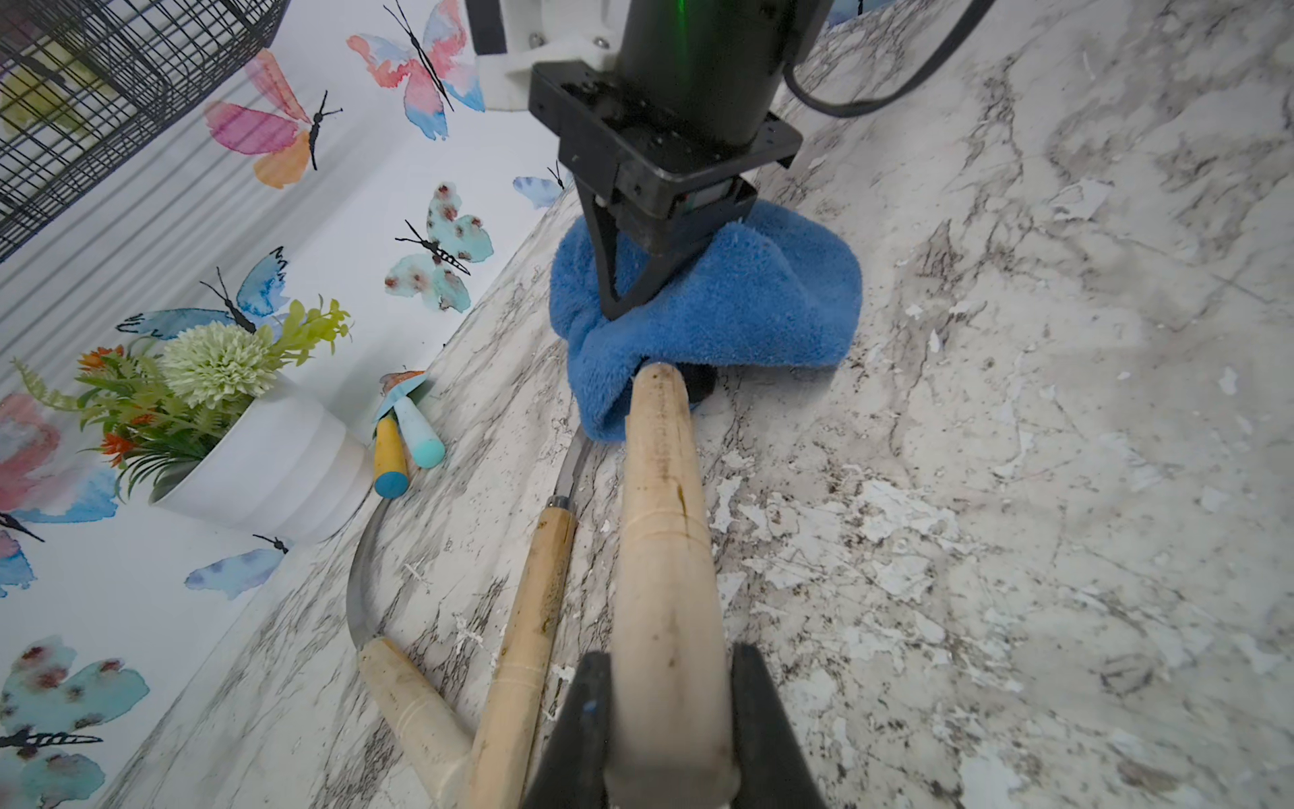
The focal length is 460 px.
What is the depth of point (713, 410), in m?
0.252
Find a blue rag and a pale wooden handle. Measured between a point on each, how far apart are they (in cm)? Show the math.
Blue rag: pixel (765, 301), depth ≈ 17.8 cm
Pale wooden handle: pixel (505, 734), depth ≈ 18.8 cm
Gap across the image ≈ 19.6 cm
Depth gap = 18.8 - 17.8 = 1.0 cm
Distance = √(gap across the image² + depth gap²) = √(19.6² + 1.0²) = 19.6 cm
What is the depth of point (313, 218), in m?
0.472
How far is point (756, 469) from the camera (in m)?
0.217
